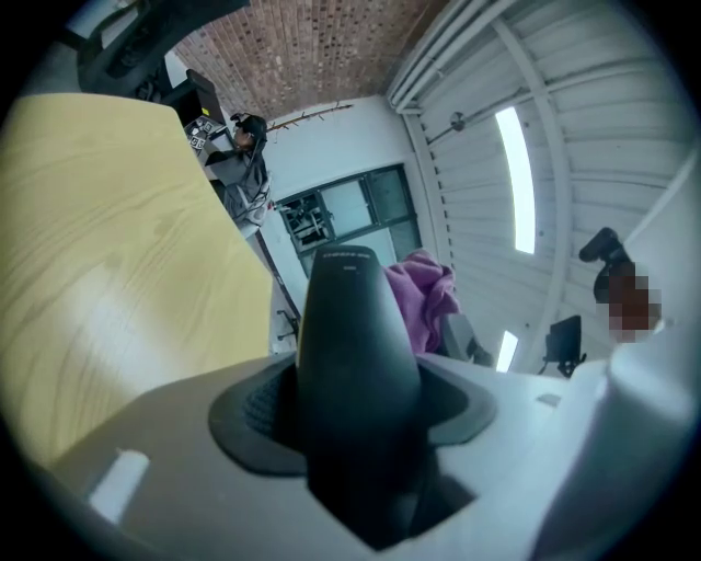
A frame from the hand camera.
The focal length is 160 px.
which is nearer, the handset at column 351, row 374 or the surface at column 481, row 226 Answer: The handset at column 351, row 374.
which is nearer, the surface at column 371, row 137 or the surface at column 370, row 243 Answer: The surface at column 371, row 137.
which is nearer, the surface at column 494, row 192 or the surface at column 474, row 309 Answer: The surface at column 494, row 192.
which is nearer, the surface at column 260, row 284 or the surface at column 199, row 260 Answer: The surface at column 199, row 260.
